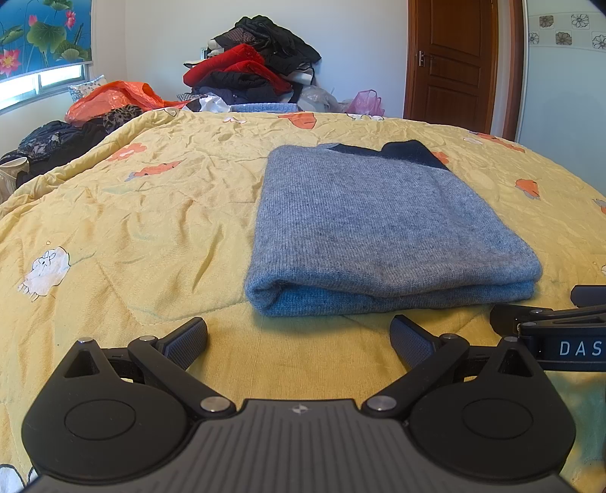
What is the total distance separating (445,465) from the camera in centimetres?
3.6

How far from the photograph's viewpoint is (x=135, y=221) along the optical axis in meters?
0.239

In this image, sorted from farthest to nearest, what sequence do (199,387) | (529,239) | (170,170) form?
(170,170) → (529,239) → (199,387)

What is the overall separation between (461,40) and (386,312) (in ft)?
8.890

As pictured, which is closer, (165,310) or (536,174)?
(165,310)

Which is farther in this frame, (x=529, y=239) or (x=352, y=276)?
(x=529, y=239)

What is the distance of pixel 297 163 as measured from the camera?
9.47 inches

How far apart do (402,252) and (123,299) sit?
0.181 m

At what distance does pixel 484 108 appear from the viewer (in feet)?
6.379

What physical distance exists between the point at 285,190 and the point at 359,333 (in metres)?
0.115

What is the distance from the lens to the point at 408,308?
15.5 centimetres

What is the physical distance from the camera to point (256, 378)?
12.4cm

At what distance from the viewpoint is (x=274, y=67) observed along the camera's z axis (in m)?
1.592

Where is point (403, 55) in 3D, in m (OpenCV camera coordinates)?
(0.874, -1.653, 1.851)

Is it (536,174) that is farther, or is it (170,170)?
(536,174)

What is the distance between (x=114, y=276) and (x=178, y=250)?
55 mm

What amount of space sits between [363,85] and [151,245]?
7.899 feet

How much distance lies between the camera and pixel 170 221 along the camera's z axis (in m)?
0.238

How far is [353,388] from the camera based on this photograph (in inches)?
4.68

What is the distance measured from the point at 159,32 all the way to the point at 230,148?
8.681ft

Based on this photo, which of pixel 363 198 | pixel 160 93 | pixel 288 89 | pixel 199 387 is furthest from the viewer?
pixel 160 93

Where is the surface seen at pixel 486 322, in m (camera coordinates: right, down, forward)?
(0.116, 0.043, 0.144)

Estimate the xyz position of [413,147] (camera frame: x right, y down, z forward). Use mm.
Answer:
(140, -128, 310)
